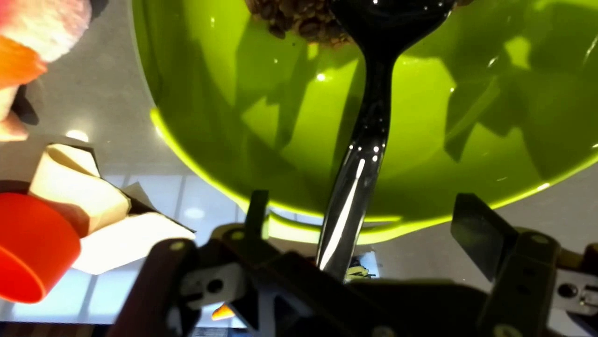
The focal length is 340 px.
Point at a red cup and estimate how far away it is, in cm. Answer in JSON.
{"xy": [32, 243], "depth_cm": 25.8}
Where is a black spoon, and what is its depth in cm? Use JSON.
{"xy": [377, 93], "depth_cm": 14.4}
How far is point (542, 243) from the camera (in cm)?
11.2
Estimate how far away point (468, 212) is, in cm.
14.7
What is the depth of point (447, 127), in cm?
19.7
